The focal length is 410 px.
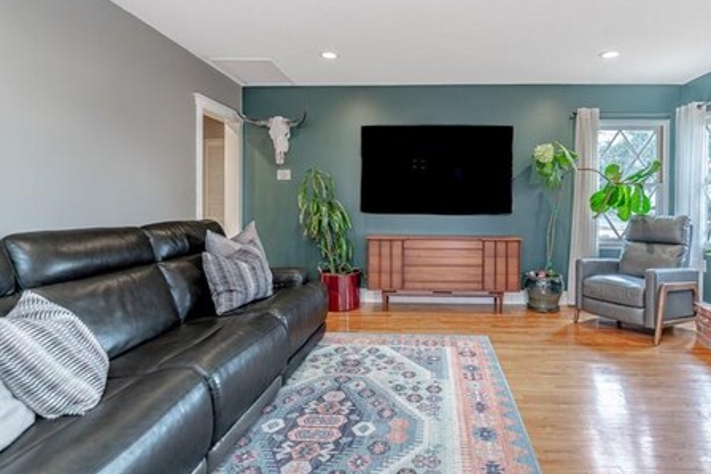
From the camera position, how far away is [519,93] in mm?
4187

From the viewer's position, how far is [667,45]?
2.82 meters

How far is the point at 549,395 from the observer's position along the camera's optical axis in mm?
2338

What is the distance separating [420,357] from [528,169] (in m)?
2.50

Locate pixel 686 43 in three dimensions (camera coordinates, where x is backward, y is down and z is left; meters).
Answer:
(-2.77, -1.51, -2.59)

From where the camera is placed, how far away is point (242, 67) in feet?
13.1

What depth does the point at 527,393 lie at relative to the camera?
237cm

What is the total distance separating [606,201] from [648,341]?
55.0 inches

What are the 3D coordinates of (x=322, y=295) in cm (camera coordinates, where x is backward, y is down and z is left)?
(-310, 41, 21)

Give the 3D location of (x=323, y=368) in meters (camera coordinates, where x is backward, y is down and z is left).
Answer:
(-2.82, 0.84, 0.18)

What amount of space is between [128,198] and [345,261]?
210cm

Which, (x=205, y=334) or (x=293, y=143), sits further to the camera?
(x=293, y=143)

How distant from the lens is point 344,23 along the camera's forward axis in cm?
281

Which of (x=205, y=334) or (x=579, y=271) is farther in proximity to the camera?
(x=579, y=271)

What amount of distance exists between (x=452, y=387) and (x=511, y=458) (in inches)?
27.0

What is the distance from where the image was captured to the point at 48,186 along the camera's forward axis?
96.4 inches

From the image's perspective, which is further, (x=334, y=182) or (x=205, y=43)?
(x=334, y=182)

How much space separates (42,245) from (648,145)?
5.05 m

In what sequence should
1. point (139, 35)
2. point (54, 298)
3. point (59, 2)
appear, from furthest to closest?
point (139, 35)
point (59, 2)
point (54, 298)

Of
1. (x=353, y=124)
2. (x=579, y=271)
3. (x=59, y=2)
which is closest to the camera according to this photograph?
(x=59, y=2)

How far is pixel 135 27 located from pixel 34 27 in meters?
0.82

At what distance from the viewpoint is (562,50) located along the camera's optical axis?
121 inches

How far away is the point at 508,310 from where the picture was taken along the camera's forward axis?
4152mm
